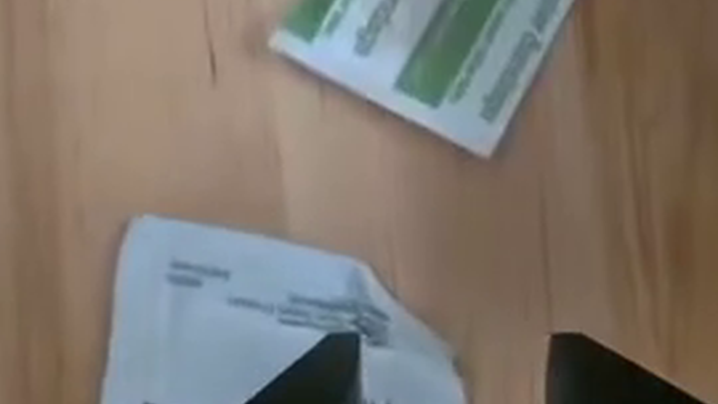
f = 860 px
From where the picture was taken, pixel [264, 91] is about 0.127 metres away.
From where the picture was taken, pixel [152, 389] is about 0.124 metres away.
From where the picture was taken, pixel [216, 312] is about 0.125 metres away.
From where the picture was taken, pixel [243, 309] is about 0.124 metres away.
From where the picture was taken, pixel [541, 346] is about 0.123 metres away.
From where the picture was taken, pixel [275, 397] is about 0.085 metres away.
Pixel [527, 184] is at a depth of 0.124 metres.
